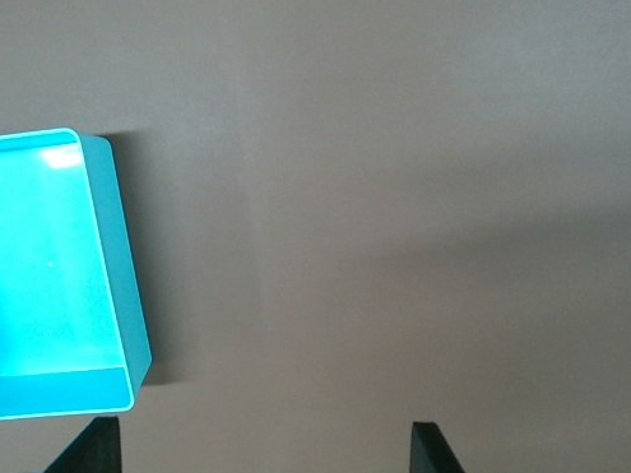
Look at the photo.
**Question:** So how far away from us is the bin located at x=121, y=258 in this picture in inches?
**Answer:** Approx. 22.9 inches

**Question:** how far away is the point at x=627, y=0 from the camera in this shot
In inches, please.
**Answer:** Approx. 22.5 inches

**Question:** In terms of depth, which comes first from the camera: the point at x=108, y=448 or the point at x=177, y=182?
**Answer:** The point at x=108, y=448

**Question:** For the point at x=588, y=446 and the point at x=593, y=86, which is farther from the camera?
**Answer:** The point at x=588, y=446

**Question:** How far off is the bin located at x=121, y=258 from the point at x=588, y=446 in inches?
**Answer:** Approx. 26.5 inches

**Question:** How far from the point at x=627, y=0 is the point at x=108, y=448 in inches?
**Answer:** Approx. 26.6 inches

